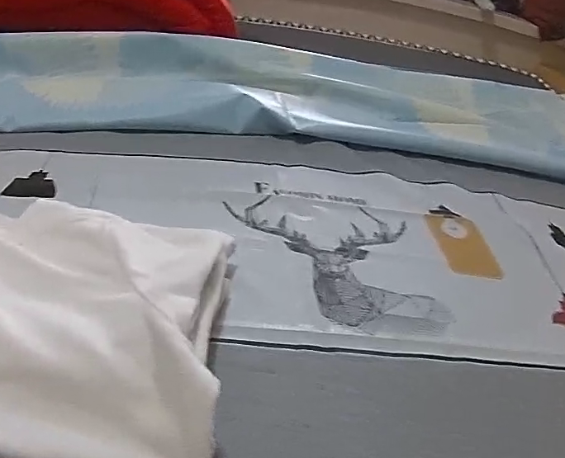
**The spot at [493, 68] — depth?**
approximately 1488 mm

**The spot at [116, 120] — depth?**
approximately 778 mm

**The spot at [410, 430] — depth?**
approximately 401 mm

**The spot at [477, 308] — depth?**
approximately 547 mm

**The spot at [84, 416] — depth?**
approximately 314 mm

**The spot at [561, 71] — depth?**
approximately 1541 mm

